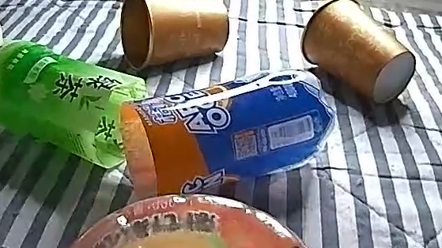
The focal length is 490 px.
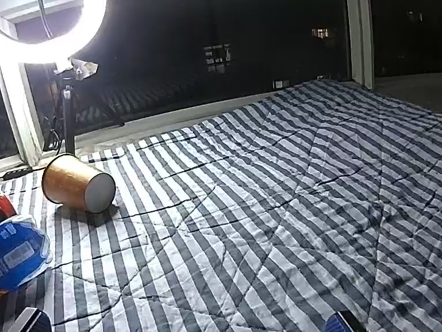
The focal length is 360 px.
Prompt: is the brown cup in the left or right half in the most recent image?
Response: left

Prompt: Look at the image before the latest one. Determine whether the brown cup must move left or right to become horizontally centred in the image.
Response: left

